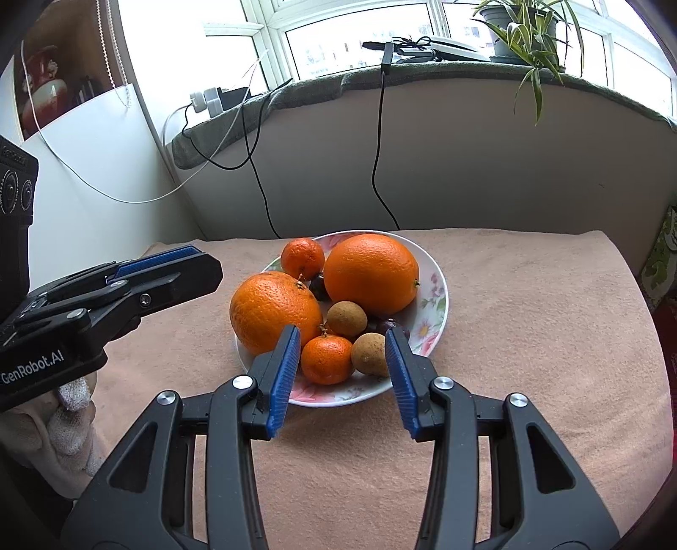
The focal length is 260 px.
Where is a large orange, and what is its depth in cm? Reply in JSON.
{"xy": [271, 300], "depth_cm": 16.8}
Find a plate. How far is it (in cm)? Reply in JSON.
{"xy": [424, 316], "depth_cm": 18.4}
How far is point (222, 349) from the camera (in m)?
0.234
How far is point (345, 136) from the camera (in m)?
0.367
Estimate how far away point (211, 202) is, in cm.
54.3
